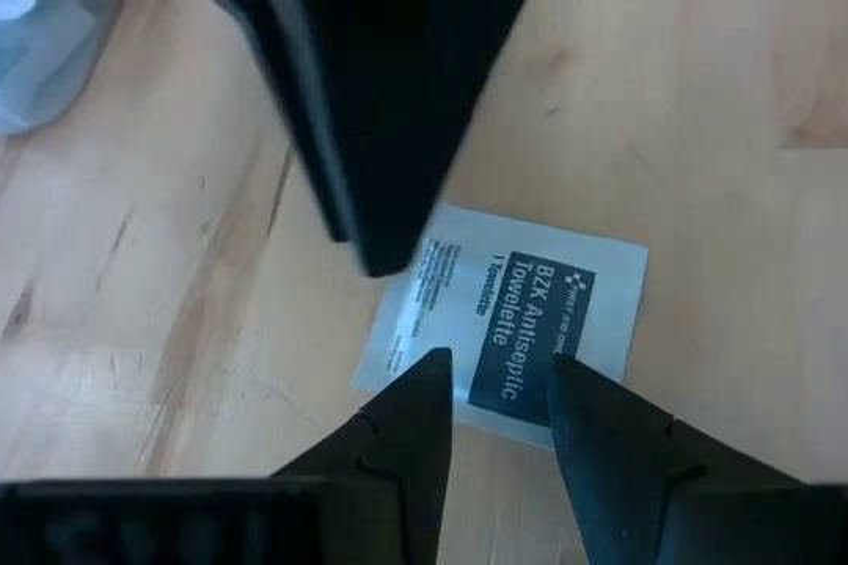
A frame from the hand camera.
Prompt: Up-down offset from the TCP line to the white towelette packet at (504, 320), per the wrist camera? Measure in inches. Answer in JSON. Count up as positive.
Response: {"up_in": 0.3}

